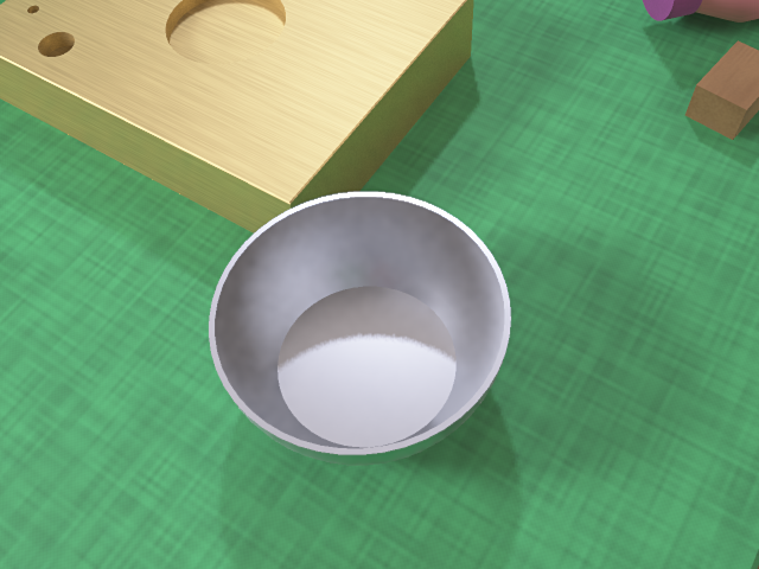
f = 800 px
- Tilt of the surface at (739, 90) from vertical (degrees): 90
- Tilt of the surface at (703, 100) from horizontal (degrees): 90
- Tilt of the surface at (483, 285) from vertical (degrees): 14
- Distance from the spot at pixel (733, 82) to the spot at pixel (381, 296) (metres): 0.161
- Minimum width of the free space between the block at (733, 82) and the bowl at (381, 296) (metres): 0.125
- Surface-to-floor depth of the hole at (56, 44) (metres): 0.007
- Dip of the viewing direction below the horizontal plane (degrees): 58
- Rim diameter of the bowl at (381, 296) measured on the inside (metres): 0.085
